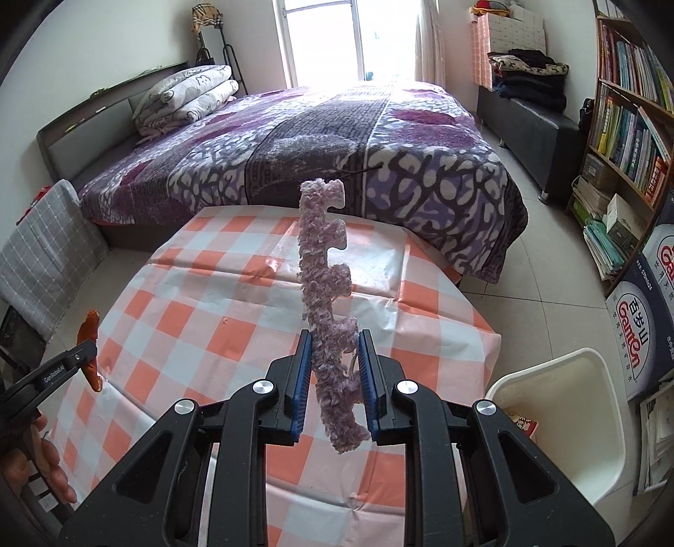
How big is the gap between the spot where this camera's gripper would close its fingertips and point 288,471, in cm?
17.5

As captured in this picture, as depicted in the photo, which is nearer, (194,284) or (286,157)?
(194,284)

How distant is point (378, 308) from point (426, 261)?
12.9cm

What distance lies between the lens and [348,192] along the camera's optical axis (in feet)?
1.54

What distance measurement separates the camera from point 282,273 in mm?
360

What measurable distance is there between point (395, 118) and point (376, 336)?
0.58 m

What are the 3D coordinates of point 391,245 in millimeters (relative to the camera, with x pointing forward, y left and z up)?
(398, -84, 47)

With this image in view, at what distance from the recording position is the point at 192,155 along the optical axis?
24.17 inches

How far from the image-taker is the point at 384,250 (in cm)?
38.6

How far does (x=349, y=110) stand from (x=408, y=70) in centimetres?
182.7

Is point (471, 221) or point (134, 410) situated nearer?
point (134, 410)

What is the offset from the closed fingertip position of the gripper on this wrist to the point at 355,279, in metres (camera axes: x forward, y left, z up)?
(0.213, -0.023, 0.030)

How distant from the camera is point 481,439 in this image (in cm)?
5.1

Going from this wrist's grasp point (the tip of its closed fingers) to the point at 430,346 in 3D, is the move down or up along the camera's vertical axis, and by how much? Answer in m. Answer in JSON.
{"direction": "down", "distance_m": 0.044}

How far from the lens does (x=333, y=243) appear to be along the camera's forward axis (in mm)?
148

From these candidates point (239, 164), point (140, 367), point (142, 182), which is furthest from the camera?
point (142, 182)

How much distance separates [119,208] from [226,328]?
2.795 ft

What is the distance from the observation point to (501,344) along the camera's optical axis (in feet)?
1.69

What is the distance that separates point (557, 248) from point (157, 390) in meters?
1.16

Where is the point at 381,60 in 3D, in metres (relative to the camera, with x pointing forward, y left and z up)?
(1.744, -0.406, 1.954)

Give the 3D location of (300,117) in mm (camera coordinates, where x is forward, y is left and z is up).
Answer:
(647, 107, 456)

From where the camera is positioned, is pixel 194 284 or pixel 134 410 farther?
pixel 194 284

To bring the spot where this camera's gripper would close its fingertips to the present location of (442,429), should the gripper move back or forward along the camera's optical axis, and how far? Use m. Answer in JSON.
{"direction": "back", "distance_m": 0.073}

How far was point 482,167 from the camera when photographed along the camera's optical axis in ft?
1.29

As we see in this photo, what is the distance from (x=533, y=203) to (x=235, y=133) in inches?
48.01

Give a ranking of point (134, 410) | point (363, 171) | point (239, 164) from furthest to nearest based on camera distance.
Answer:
point (239, 164), point (363, 171), point (134, 410)

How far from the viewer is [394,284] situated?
0.34m
